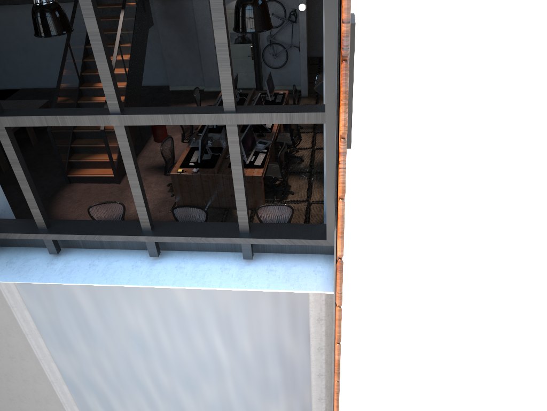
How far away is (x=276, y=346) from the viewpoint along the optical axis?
4.01 meters

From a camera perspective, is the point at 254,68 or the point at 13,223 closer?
the point at 13,223

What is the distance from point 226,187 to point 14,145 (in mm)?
6164

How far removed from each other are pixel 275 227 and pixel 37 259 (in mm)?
1644

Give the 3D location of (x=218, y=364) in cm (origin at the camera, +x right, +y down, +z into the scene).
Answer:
(-49, 142, 423)

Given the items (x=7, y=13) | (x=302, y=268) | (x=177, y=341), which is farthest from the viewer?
(x=7, y=13)

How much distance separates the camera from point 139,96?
36.4ft

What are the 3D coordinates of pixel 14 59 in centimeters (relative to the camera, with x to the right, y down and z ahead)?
(-819, -459, 1495)

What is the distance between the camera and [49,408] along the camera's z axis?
4988mm

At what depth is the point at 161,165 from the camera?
10684mm

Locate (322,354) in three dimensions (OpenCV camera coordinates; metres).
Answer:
(0.42, 1.26, 4.00)

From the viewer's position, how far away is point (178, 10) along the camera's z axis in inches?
519

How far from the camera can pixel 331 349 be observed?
395cm

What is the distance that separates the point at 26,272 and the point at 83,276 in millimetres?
407

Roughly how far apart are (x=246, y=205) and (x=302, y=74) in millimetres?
10971

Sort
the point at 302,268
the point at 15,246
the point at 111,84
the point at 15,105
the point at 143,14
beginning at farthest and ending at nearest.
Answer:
the point at 15,105, the point at 143,14, the point at 15,246, the point at 302,268, the point at 111,84

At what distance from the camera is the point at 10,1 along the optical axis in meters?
12.1

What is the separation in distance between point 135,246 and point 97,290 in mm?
915

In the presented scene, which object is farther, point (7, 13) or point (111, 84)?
point (7, 13)

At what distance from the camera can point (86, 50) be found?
10912mm

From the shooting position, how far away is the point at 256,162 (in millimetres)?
8950

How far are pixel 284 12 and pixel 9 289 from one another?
1068 cm
